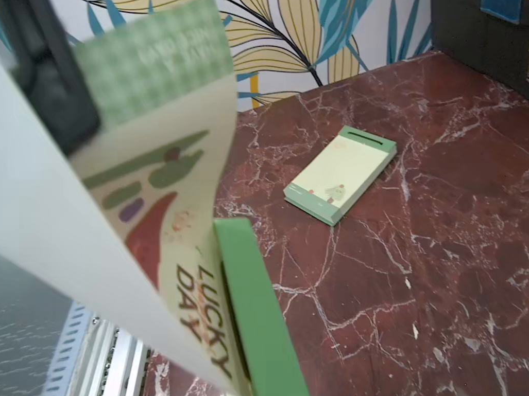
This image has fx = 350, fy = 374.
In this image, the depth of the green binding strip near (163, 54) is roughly 70 millimetres.
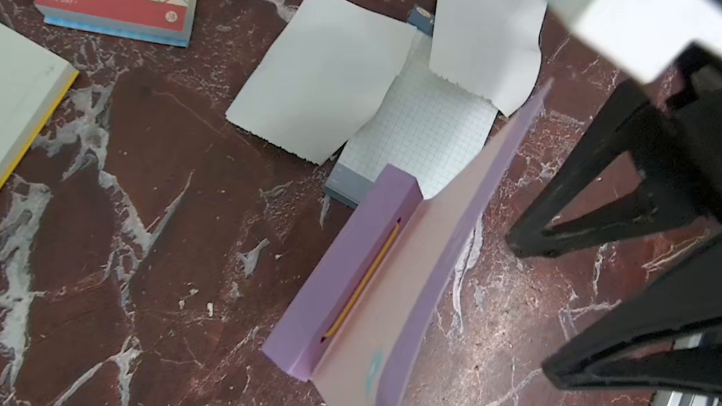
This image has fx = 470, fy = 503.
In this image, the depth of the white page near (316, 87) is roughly 325 millimetres.
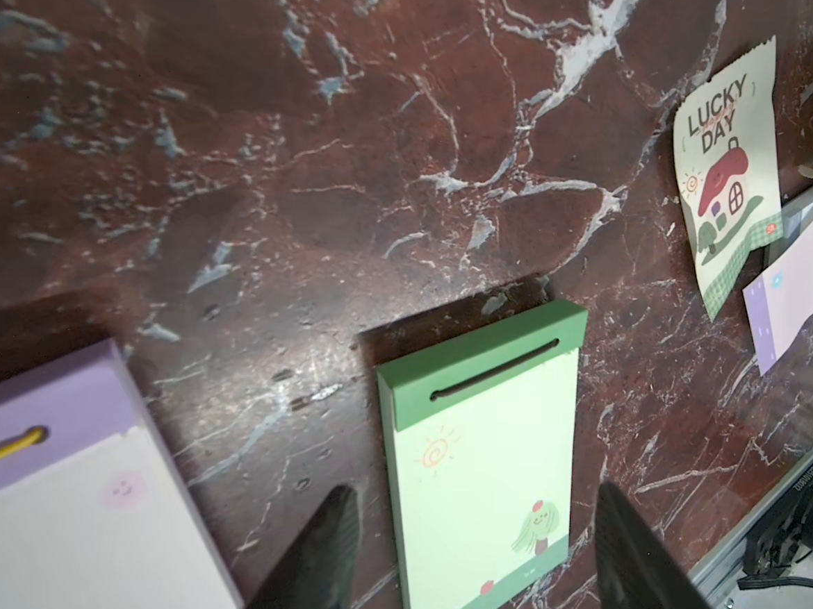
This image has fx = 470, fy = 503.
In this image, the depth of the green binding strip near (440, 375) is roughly 168 millimetres.
